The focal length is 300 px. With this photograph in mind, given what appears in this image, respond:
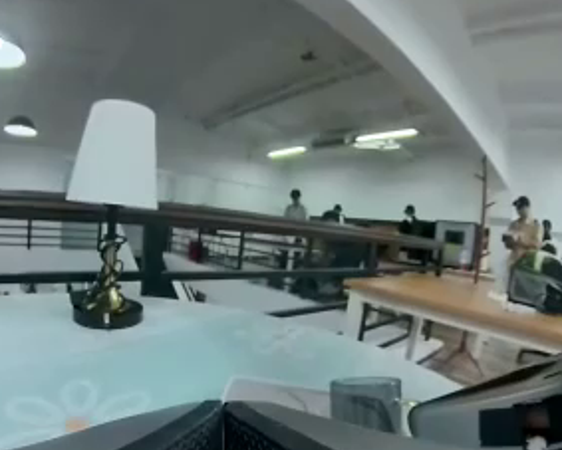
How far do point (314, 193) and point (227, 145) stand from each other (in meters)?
1.982

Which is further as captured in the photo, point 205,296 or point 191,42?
point 205,296

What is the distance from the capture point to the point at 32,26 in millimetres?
2344

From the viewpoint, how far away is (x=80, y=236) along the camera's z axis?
171.50 inches

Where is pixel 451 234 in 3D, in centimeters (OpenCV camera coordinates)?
(171.6, 7.4, 294.7)

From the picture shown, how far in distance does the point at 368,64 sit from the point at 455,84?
1.412m

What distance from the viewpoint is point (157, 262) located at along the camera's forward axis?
84.1cm

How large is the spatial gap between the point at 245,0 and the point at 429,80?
6.204 ft

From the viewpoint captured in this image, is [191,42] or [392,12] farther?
[191,42]

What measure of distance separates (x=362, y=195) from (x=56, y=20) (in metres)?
5.438

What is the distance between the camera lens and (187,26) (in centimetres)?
295.9

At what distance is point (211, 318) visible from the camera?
564 mm

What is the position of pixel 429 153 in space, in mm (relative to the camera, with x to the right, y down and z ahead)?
(2685, -1294, 5338)

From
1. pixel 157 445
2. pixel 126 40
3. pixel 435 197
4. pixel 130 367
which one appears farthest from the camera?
pixel 435 197

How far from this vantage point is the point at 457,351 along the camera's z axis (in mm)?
2563

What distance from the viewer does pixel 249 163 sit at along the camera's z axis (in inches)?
241.25

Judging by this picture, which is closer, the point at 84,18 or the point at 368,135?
the point at 84,18

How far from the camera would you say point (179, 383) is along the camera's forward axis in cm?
30.3

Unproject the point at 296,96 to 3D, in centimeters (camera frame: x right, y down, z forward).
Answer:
(28.1, -196.6, 453.2)

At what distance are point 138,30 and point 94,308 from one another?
366.0 cm

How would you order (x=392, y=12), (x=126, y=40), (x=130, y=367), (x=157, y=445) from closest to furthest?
(x=157, y=445)
(x=130, y=367)
(x=392, y=12)
(x=126, y=40)

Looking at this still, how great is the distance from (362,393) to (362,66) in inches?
167.68

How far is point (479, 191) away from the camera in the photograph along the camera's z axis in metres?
4.797
